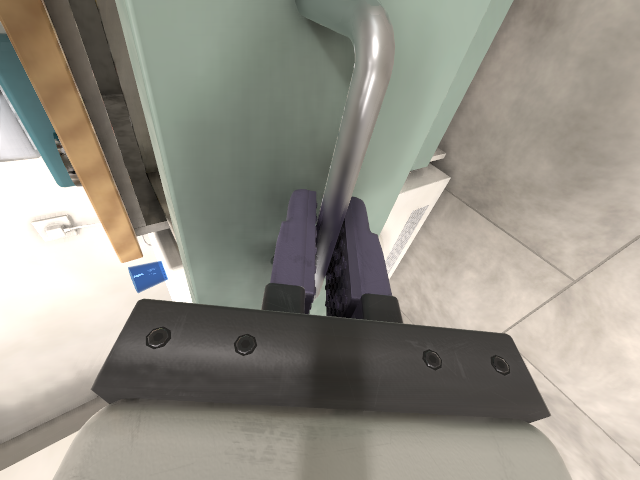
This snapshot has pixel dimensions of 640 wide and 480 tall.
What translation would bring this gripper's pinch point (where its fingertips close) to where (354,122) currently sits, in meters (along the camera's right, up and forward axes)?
(0.009, 0.026, -0.054)

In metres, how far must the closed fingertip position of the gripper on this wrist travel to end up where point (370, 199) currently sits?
0.06

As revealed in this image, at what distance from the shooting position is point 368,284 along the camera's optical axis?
85 millimetres

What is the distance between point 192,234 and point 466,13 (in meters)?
0.15

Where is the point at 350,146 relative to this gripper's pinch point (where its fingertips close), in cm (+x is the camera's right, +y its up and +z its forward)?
(0.8, 2.0, -4.9)

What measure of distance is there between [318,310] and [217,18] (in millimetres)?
233

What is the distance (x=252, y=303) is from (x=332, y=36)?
152 mm

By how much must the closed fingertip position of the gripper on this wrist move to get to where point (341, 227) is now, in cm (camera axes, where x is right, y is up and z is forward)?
(0.8, -0.2, -2.1)

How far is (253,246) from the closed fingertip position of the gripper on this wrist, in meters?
0.04

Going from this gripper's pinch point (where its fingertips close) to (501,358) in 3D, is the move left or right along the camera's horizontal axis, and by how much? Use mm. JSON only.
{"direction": "right", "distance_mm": 44}

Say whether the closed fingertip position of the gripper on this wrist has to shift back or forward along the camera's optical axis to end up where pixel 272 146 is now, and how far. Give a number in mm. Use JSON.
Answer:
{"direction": "back", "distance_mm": 21}

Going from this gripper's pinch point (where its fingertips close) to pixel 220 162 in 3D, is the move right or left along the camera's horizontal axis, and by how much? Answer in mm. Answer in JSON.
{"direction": "left", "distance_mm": 37}

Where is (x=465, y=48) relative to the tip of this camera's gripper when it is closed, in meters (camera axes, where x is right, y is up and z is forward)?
(0.071, 0.087, 0.005)

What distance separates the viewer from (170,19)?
0.07 metres

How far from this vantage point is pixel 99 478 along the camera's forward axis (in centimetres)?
4.1

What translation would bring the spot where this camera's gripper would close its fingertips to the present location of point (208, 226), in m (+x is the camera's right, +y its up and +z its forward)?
(-0.048, -0.001, -0.013)

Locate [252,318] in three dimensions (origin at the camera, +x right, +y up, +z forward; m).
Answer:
(-0.016, -0.018, 0.064)

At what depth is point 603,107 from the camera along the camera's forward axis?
58.2 centimetres

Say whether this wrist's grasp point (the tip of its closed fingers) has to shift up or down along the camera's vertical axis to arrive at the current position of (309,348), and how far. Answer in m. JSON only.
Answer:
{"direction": "down", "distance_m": 0.031}

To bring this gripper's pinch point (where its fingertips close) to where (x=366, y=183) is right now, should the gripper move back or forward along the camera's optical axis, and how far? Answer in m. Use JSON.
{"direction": "forward", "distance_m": 0.035}
